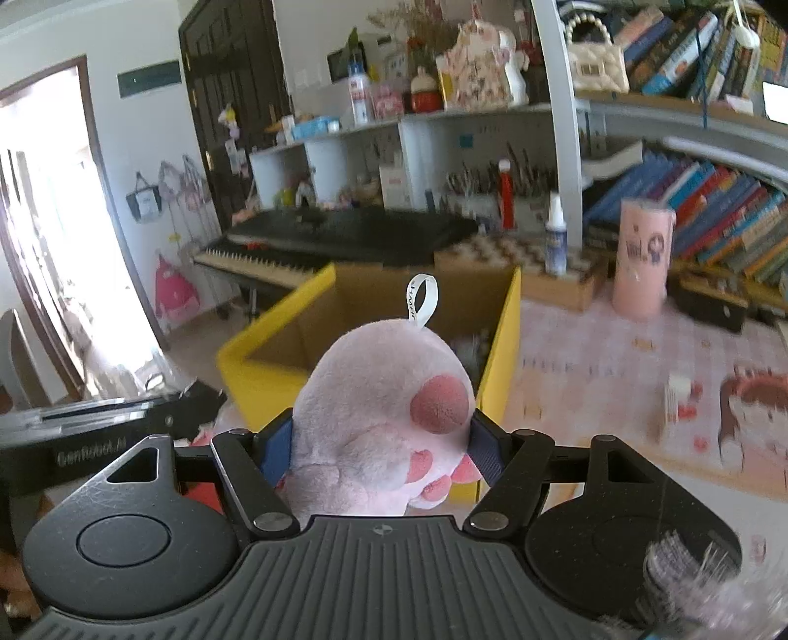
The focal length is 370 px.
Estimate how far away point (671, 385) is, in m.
0.29
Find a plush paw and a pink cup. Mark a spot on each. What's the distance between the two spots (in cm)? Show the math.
Plush paw: at (389, 428), depth ~ 10.8 cm
Pink cup: at (640, 261), depth ~ 40.1 cm
Gap across the image ~ 36.9 cm
Depth gap = 40.1 - 10.8 = 29.3 cm
Distance = sqrt(gap across the image**2 + depth gap**2) = sqrt(36.9**2 + 29.3**2) = 47.1 cm
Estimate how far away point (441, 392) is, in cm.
11.1
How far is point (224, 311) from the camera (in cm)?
249.8
